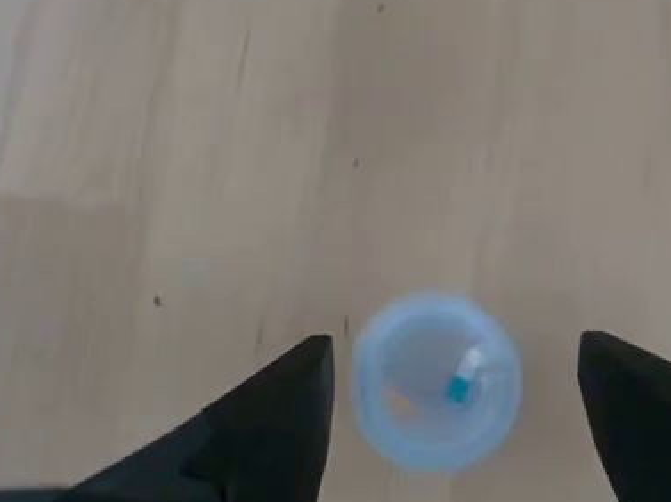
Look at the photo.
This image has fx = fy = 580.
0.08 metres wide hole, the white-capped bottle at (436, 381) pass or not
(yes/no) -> Yes
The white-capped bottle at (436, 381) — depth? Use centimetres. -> It's 15.7 centimetres away.
